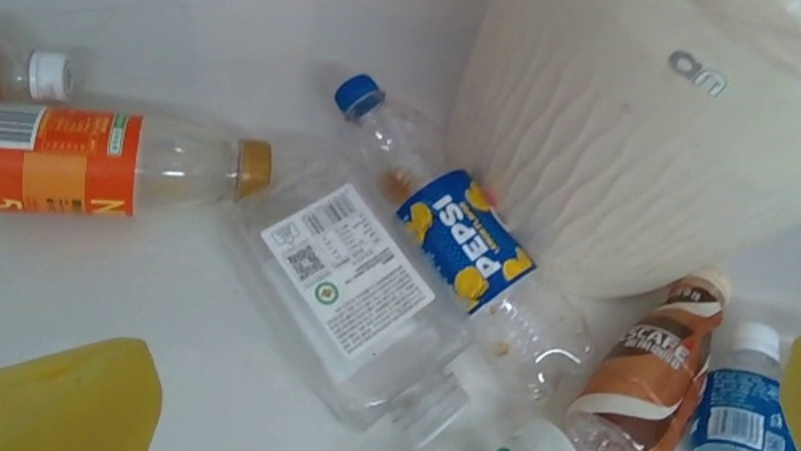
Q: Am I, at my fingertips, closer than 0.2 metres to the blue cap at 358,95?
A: no
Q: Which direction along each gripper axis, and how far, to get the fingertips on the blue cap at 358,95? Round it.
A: 0.07 metres left, 0.08 metres down, 0.31 metres forward
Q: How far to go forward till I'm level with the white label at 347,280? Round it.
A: 0.20 metres
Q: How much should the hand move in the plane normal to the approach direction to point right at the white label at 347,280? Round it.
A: 0.06 metres left, 0.15 metres down
